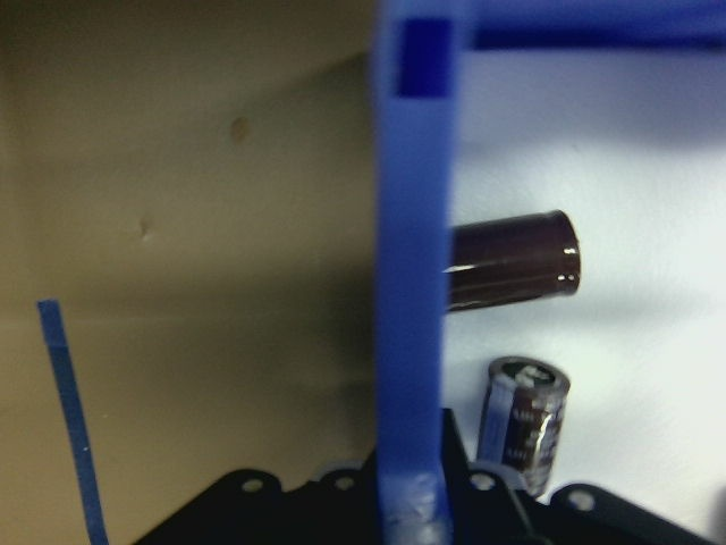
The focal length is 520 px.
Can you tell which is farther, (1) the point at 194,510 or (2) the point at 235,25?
(2) the point at 235,25

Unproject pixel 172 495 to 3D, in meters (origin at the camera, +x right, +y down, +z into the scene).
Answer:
(-0.099, 0.113, 0.267)

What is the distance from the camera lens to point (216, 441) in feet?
0.842

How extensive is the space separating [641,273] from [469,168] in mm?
87

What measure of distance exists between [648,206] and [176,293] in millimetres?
197

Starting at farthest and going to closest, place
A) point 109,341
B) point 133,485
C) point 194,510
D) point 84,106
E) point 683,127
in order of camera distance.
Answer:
point 133,485
point 109,341
point 84,106
point 683,127
point 194,510

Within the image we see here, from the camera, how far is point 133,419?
0.830 ft

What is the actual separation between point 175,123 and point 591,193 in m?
0.162

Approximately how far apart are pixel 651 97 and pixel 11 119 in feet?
0.789

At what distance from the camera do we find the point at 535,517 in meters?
0.100

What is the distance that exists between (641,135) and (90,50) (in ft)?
0.675

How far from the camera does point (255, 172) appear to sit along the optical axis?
0.708 feet

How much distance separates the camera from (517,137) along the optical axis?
0.184m

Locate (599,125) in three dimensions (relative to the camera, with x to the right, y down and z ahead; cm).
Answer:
(8.0, -5.1, 18.1)

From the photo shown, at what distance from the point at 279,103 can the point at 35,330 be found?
0.498 feet

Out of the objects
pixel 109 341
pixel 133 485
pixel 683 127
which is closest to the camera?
pixel 683 127

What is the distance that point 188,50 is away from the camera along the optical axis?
20.1 cm

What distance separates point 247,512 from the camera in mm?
104

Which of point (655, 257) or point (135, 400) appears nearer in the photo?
point (655, 257)

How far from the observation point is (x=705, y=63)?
18.0 cm

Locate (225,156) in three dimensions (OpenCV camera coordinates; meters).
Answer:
(-0.058, -0.048, 0.214)

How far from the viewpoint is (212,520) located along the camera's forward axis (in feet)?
0.335

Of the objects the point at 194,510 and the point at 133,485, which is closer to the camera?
the point at 194,510
